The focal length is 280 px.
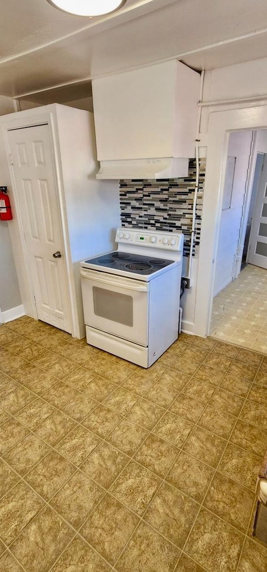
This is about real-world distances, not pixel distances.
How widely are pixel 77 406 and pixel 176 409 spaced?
2.25ft

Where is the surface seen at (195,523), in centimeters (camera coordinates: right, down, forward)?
(29, 109, 128)

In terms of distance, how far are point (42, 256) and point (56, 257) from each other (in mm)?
248

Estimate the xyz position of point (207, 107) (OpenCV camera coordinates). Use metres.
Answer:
(0.57, -1.36, 2.11)

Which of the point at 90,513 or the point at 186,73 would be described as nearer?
the point at 90,513

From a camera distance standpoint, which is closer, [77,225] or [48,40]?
[48,40]

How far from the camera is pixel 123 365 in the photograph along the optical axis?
235 cm

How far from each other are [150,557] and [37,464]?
74cm

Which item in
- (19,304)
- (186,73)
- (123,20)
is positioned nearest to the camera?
(123,20)

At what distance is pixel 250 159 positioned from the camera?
3770 millimetres

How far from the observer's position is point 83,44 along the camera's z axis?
1575mm

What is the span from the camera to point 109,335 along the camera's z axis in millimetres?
2419

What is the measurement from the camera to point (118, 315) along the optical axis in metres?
2.26

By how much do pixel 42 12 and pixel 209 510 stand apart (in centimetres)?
244

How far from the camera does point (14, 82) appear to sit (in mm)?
2261

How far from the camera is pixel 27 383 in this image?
85.9 inches

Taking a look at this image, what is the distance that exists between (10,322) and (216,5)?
3017 millimetres

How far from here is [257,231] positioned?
4.74 meters

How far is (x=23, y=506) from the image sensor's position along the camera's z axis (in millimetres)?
1370

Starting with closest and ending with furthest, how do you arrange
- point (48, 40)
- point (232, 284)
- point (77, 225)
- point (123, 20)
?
point (123, 20) < point (48, 40) < point (77, 225) < point (232, 284)

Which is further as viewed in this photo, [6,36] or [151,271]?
[151,271]

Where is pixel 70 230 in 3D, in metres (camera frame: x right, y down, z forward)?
(-0.53, -0.47, 2.36)

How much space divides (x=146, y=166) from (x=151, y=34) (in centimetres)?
74
